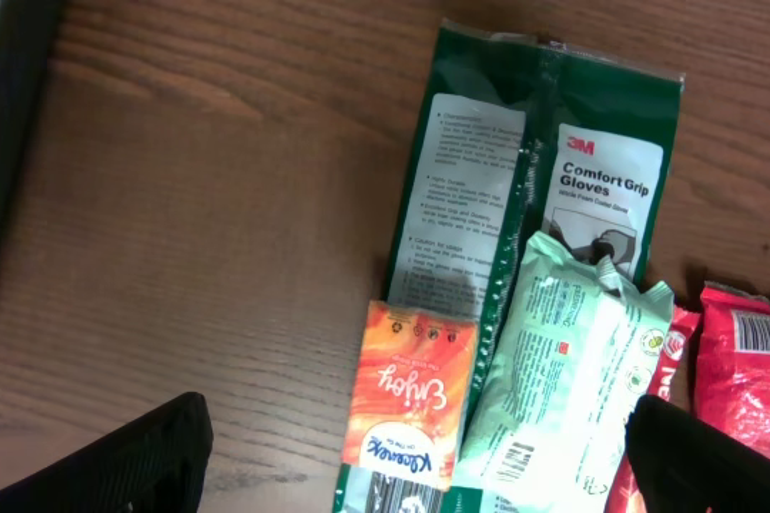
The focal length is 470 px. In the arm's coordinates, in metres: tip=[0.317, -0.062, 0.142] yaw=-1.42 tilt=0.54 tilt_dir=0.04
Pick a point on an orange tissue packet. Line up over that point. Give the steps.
Orange tissue packet: pixel (417, 358)
Spot straight below the gripper: (396, 354)
Error right in the image ~ 0.009 m
Error up in the image ~ -0.001 m
Image right, in the arm's axes = (cos(yaw), sin(yaw)) = (cos(-1.42), sin(-1.42)) = (0.150, -0.989)
Image up, in the arm's axes = (-sin(yaw), cos(yaw)) = (0.989, 0.150)
Move = error right * image right + error up * image up = 0.009 * (0.150, -0.989) + (-0.001) * (0.989, 0.150) = (0.000, -0.009) m
New position = tip + move = (0.317, -0.062) + (0.000, -0.009) = (0.317, -0.071) m
Distance to move = sqrt(0.000**2 + (-0.009)**2) = 0.009 m
Lined up before moving (within 0.02 m)? 0.009 < 0.02, so yes
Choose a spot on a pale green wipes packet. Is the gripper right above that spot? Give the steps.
Pale green wipes packet: pixel (588, 327)
Spot straight below the gripper: (396, 354)
Error right in the image ~ 0.088 m
Error up in the image ~ 0.012 m
Image right, in the arm's axes = (cos(yaw), sin(yaw)) = (cos(-1.42), sin(-1.42)) = (0.150, -0.989)
Image up, in the arm's axes = (-sin(yaw), cos(yaw)) = (0.989, 0.150)
Move = error right * image right + error up * image up = 0.088 * (0.150, -0.989) + 0.012 * (0.989, 0.150) = (0.025, -0.085) m
New position = tip + move = (0.317, -0.062) + (0.025, -0.085) = (0.342, -0.147) m
Distance to move = sqrt(0.025**2 + (-0.085)**2) = 0.089 m
Lined up (within 0.02 m)? 0.089 >= 0.02, so no
